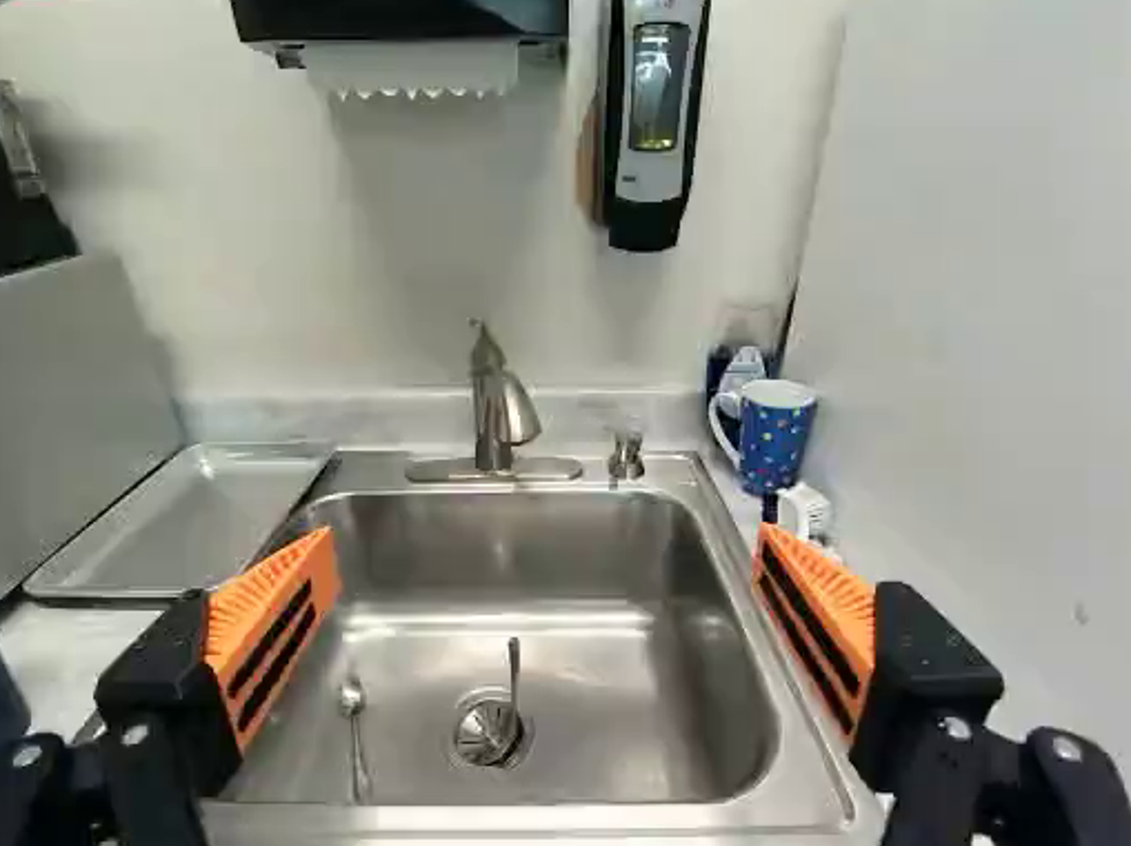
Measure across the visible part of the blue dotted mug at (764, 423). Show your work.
Actual span ≈ 15.3 cm
Endpoints: (746, 491), (777, 380)
Apparent span = √((777 − 746)² + (491 − 380)²) = 115 px
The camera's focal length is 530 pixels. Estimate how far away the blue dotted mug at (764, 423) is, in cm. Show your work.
Distance from the camera = focal length × actual span ÷ apparent span = 530 × 15.3 ÷ 115 = 70.5 cm
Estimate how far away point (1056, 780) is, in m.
0.093
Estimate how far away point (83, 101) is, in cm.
66.5
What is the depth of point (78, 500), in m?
0.624
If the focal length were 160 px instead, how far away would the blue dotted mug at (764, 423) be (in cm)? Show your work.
Distance from the camera = focal length × actual span ÷ apparent span = 160 × 15.3 ÷ 115 = 21.3 cm
